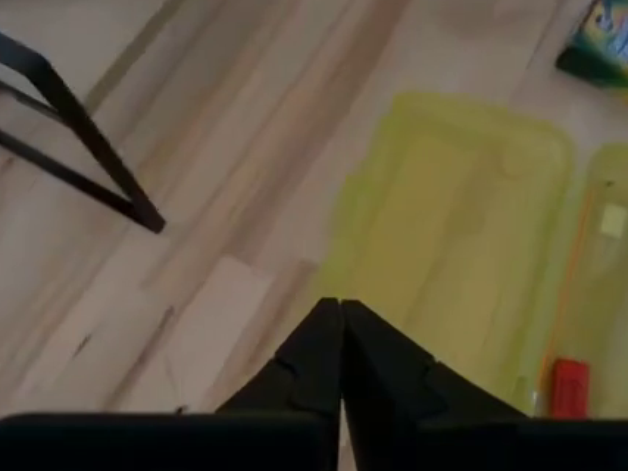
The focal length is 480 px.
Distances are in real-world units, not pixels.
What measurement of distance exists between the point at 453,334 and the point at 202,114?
0.833ft

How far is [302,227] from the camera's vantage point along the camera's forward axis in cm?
35.0

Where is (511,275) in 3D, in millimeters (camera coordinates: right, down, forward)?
(140, 29, 341)

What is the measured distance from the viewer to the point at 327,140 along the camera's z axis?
1.240ft

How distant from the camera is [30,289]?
0.326m

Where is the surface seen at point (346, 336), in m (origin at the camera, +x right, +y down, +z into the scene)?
(0.006, 0.018, 0.087)

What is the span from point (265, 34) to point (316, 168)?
0.138m

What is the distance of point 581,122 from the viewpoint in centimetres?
39.1

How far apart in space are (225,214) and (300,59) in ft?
0.505

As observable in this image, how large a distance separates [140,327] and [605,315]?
0.321m

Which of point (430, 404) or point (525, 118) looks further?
point (525, 118)

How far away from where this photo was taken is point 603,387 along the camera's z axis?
315 millimetres

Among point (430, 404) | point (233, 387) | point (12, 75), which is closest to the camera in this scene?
point (430, 404)

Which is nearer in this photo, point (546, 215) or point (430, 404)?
point (430, 404)

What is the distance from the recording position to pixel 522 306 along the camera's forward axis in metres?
0.327

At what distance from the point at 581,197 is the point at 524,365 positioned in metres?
0.140

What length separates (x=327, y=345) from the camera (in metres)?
0.080

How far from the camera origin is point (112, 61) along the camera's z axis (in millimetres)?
223

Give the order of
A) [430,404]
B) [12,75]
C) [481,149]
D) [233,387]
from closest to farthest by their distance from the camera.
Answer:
1. [430,404]
2. [12,75]
3. [233,387]
4. [481,149]

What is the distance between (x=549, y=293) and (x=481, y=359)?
0.068 m

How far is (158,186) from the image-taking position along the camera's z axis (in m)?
0.357

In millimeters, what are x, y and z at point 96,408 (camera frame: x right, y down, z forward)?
(-141, 112, 302)

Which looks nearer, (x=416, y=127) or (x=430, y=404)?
(x=430, y=404)
